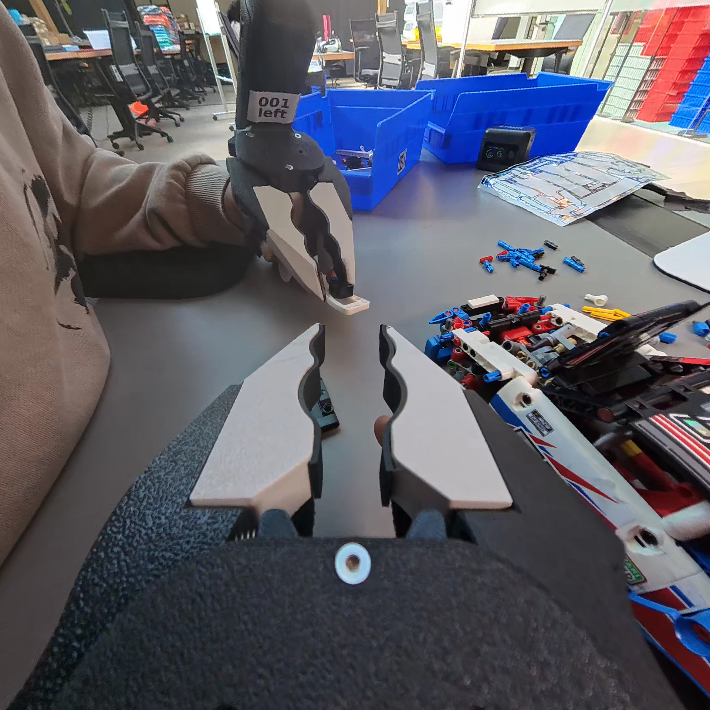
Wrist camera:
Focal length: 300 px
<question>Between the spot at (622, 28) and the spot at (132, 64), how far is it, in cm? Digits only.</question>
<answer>572.6</answer>
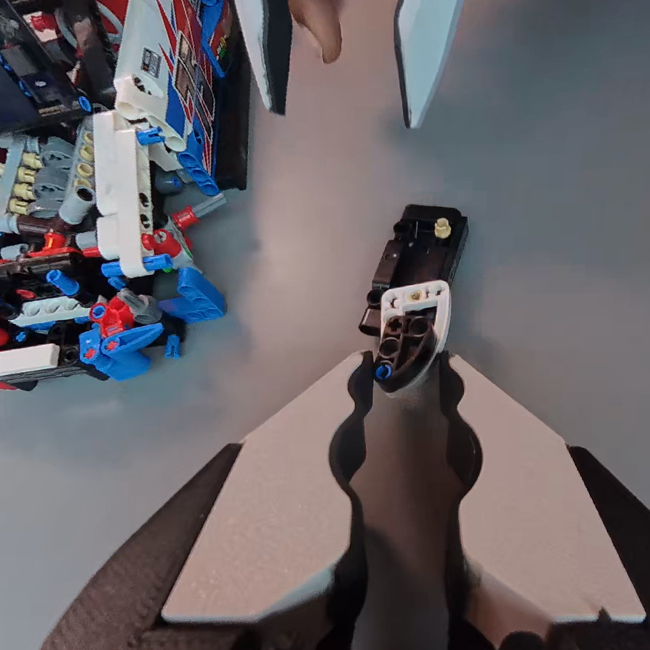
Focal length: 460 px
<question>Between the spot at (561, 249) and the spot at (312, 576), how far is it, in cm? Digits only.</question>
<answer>15.0</answer>
